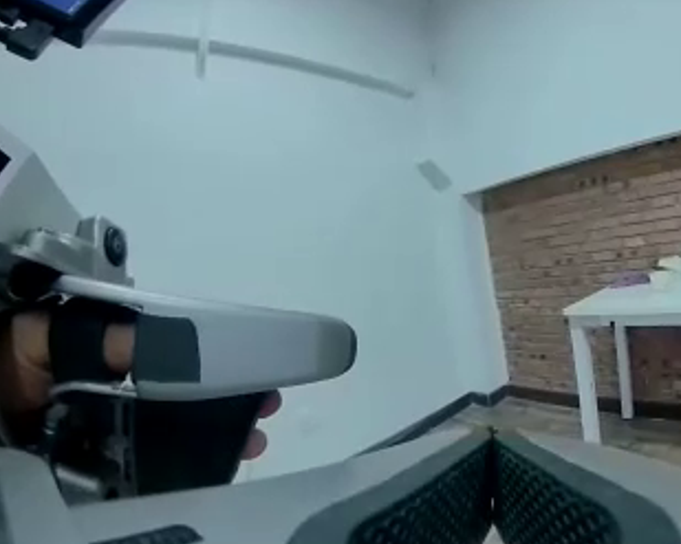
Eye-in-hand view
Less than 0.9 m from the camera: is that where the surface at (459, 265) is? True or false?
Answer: False.
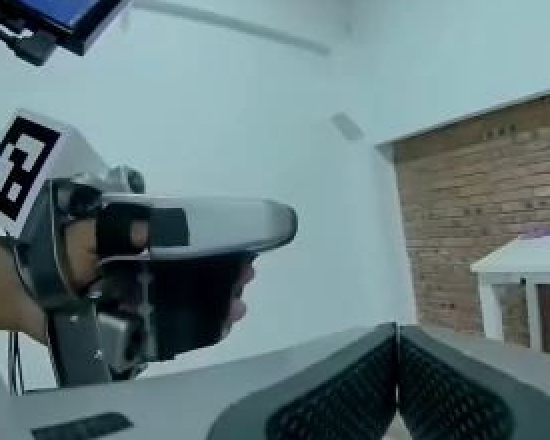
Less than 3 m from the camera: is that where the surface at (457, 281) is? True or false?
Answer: True.
